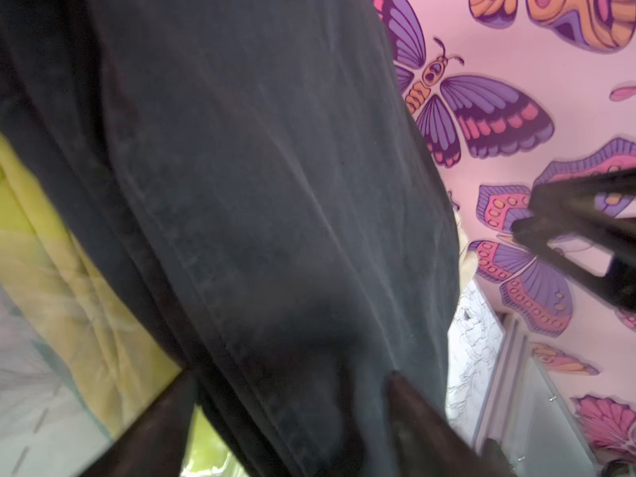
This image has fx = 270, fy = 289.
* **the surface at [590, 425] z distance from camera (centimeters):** 50.8
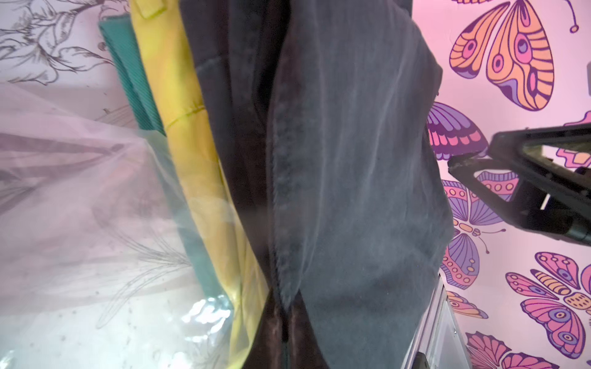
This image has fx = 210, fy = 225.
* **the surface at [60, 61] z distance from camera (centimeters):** 14.1
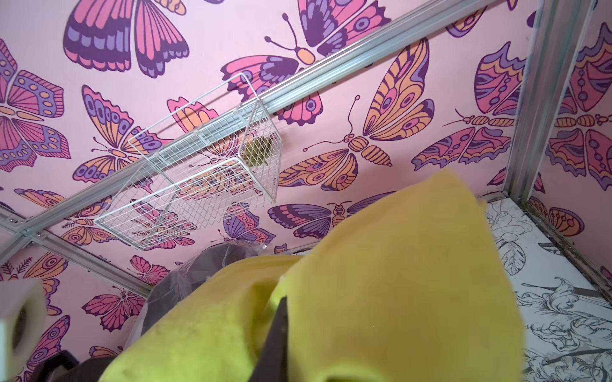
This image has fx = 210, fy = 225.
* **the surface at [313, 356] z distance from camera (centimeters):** 6.5
